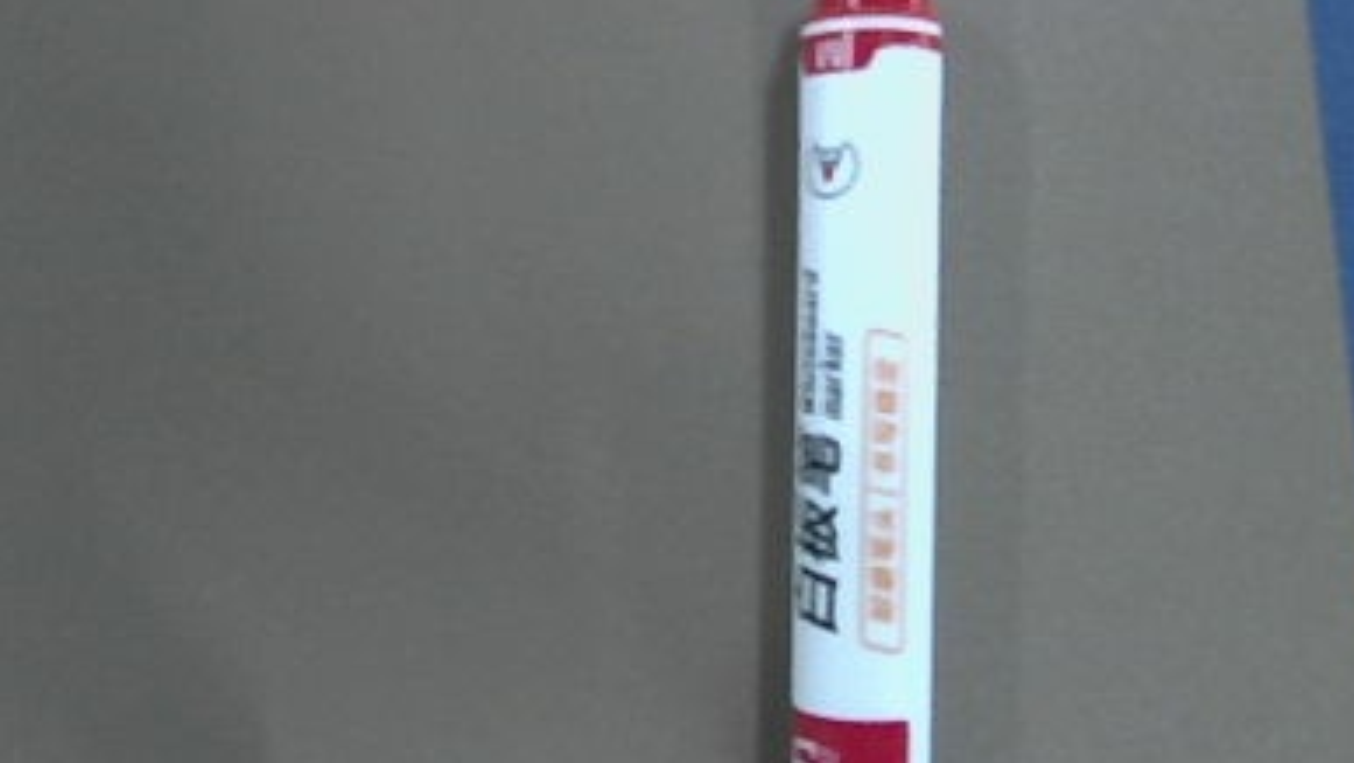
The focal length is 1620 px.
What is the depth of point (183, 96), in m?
0.181
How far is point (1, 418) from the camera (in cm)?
17.9
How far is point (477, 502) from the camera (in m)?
0.180
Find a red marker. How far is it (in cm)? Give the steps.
Pixel: (872, 64)
Edges: (792, 540), (931, 542)
Size in the image = sqrt((931 - 792)^2 + (542 - 540)^2) = 139 px
Physical size ≈ 1.4 cm
Distance = focal length * physical size / size in the image = 1620 * 1.4 / 139 = 16.3 cm
